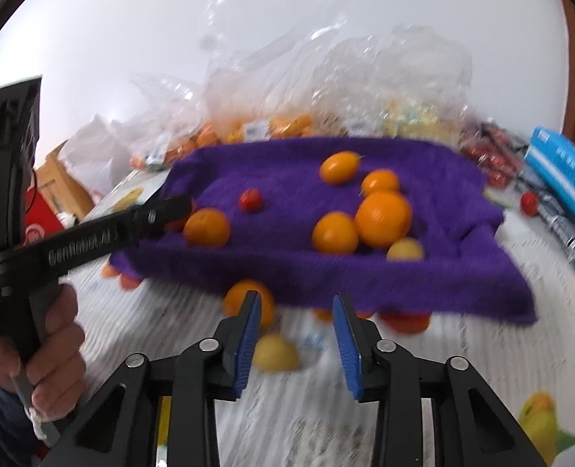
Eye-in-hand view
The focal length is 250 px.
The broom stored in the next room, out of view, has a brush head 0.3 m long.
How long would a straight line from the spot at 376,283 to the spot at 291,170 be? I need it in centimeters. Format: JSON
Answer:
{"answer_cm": 20.5}
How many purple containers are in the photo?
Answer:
One
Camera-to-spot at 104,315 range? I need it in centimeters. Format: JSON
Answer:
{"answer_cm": 18.1}
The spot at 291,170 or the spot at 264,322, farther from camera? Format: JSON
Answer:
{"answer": "spot at 291,170"}
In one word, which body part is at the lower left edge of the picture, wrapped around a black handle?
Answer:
Hand
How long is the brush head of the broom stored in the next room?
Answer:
0.3 m
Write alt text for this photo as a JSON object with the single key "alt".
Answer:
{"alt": "A black gripper reaches toward round fruit on a pale table, in front of a purple bin with orange and red fruit inside and clear plastic bags behind it."}
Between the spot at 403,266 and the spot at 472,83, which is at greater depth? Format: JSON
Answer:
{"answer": "spot at 472,83"}
